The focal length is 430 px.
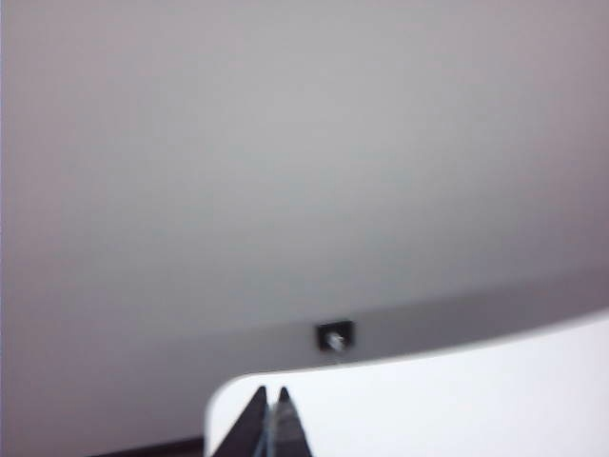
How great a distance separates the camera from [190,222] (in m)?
0.740

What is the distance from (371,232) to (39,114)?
21.99 inches

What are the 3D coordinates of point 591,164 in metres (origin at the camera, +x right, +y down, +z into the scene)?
(0.511, -0.120, 0.795)

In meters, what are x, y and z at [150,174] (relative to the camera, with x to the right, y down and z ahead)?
(-0.253, -0.086, 0.676)

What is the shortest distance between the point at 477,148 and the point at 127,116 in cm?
55.5

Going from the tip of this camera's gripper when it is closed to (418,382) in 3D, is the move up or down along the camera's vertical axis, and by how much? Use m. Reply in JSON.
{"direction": "down", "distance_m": 0.146}

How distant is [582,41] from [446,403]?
558 millimetres

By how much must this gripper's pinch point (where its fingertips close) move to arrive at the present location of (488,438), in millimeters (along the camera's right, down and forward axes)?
(195, 183, 364)

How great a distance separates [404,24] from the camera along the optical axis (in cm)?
59.5

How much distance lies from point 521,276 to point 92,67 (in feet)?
2.966

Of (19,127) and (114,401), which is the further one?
(114,401)

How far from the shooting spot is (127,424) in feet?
3.474

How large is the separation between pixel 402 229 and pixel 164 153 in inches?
17.56

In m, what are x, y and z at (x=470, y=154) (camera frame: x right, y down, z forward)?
(0.270, -0.128, 0.742)

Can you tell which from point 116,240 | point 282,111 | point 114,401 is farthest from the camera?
point 114,401

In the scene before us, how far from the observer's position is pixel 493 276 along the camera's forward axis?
37.15 inches

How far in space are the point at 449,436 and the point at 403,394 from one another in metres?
0.066

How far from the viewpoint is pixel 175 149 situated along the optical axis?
65.7 cm

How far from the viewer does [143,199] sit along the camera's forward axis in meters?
0.700

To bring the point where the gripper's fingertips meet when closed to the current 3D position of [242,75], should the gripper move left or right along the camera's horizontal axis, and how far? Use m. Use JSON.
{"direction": "left", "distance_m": 0.089}

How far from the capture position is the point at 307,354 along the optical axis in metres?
1.003

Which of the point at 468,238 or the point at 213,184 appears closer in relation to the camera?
the point at 213,184

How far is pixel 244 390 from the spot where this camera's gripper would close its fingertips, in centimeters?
46.7

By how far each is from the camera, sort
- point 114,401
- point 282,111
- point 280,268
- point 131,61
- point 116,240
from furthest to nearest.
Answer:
point 114,401
point 280,268
point 116,240
point 282,111
point 131,61

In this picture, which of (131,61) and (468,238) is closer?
(131,61)

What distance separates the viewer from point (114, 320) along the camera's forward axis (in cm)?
84.7

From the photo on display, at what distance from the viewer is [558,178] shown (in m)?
0.805
